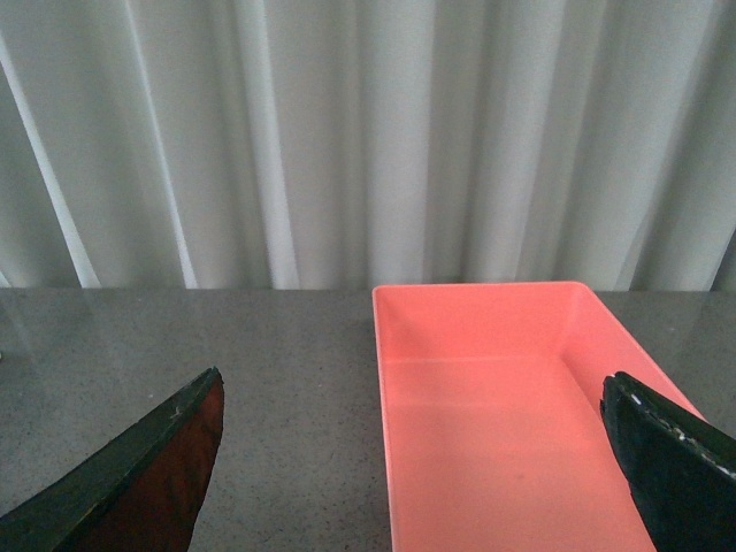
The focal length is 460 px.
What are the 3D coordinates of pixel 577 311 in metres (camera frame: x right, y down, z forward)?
(0.244, 0.034, 0.531)

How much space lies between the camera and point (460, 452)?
1.447 feet

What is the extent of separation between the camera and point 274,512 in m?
0.391

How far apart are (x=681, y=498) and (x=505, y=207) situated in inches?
23.08

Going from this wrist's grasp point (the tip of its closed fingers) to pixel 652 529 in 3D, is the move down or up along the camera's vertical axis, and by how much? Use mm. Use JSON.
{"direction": "down", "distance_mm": 24}

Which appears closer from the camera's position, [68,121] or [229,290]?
[68,121]

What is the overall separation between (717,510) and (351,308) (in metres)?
0.612

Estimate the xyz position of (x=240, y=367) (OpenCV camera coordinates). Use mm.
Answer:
(-155, 104, 558)

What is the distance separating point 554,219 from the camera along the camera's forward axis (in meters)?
0.676

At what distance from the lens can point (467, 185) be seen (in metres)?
0.651

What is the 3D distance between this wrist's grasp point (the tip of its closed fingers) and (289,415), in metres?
0.415

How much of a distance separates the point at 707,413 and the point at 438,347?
0.293 m

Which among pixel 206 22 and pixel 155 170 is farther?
pixel 155 170

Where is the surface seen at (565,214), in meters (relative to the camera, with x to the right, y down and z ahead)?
(0.293, -0.100, 0.678)

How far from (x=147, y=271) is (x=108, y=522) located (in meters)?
0.758

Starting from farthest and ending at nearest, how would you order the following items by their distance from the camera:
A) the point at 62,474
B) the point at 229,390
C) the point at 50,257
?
the point at 50,257 → the point at 229,390 → the point at 62,474

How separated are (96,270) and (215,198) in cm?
23.0

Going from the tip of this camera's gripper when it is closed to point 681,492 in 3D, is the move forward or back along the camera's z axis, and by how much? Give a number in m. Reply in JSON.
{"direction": "back", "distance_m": 0.023}

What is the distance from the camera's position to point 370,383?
53.2 centimetres

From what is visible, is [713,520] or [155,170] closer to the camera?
[713,520]

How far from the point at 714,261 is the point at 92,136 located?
89.9 centimetres

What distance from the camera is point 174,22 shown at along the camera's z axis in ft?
1.766

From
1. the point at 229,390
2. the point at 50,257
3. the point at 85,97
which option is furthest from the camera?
the point at 50,257

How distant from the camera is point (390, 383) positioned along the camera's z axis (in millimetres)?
527

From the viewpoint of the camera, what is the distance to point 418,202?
0.642m

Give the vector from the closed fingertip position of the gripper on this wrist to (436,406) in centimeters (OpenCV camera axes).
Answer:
(6.6, 11.2, 39.4)

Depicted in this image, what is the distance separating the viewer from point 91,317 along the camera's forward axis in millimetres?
652
